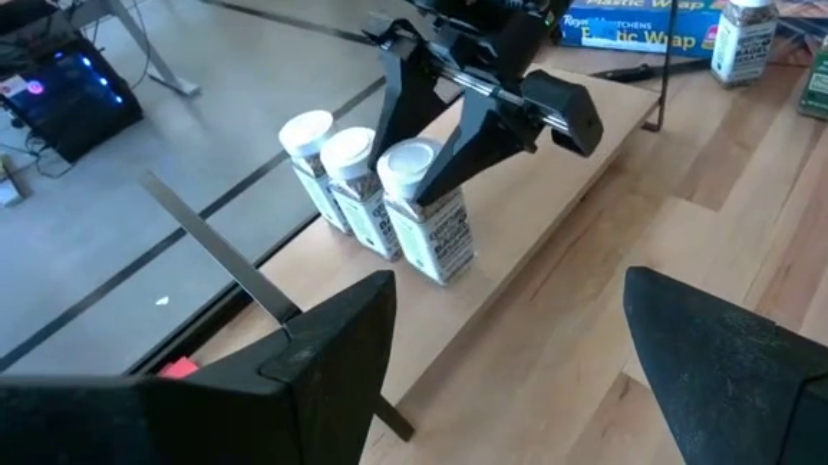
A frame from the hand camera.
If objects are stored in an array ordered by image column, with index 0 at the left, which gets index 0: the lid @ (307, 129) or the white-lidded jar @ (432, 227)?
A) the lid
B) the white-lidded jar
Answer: A
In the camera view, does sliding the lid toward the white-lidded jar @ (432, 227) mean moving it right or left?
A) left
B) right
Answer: B
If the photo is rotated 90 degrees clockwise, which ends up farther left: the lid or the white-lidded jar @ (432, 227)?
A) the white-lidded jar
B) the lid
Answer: A
